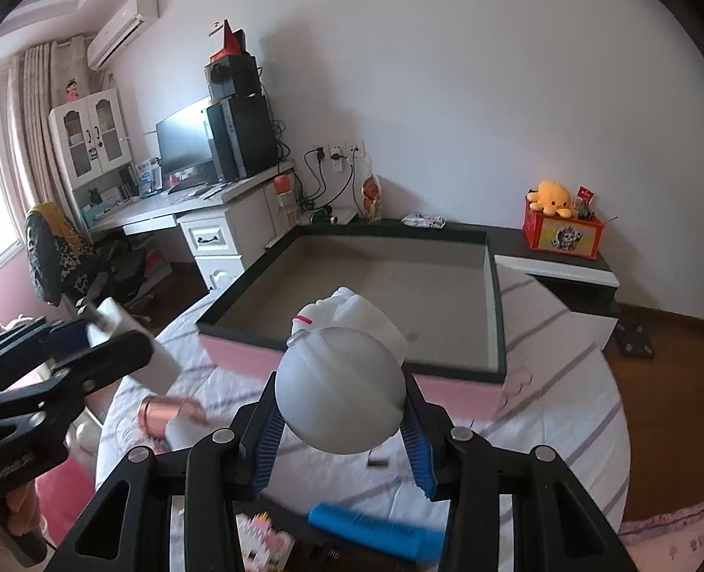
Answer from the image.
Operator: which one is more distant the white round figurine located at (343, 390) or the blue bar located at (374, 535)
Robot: blue bar
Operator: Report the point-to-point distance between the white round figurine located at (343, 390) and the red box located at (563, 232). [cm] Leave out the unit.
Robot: 119.6
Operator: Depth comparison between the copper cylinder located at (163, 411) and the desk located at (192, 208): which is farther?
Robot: desk
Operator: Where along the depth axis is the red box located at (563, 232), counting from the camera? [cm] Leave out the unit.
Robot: 91.6
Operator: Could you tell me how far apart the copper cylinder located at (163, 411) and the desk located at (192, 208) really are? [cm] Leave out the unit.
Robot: 104.2
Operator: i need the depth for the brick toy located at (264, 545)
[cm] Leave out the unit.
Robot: 11.1
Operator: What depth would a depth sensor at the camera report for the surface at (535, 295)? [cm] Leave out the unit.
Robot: 31.2
